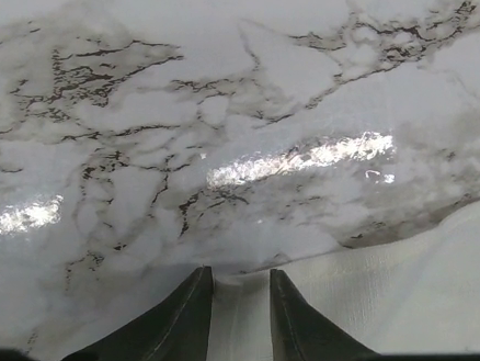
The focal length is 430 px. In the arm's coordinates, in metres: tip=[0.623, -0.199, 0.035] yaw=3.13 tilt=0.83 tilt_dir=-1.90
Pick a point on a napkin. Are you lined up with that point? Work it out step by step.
Napkin: pixel (476, 274)
Going straight down, the gripper lands at: (234, 274)
Error right in the picture ~ 0.113 m
Error up in the picture ~ -0.009 m
Picture right, in the arm's axes = (cos(yaw), sin(yaw)) = (cos(3.13), sin(3.13)) = (-1.000, 0.012)
Picture up, in the arm's axes = (-sin(yaw), cos(yaw)) = (-0.012, -1.000)
Move = error right * picture right + error up * picture up = 0.113 * (-1.000, 0.012) + (-0.009) * (-0.012, -1.000) = (-0.113, 0.010) m
Target = tip + move = (0.623, -0.199) + (-0.113, 0.010) = (0.510, -0.189) m
Distance to move = sqrt((-0.113)**2 + 0.010**2) = 0.113 m
Lined up (within 0.02 m)? 0.113 >= 0.02, so no
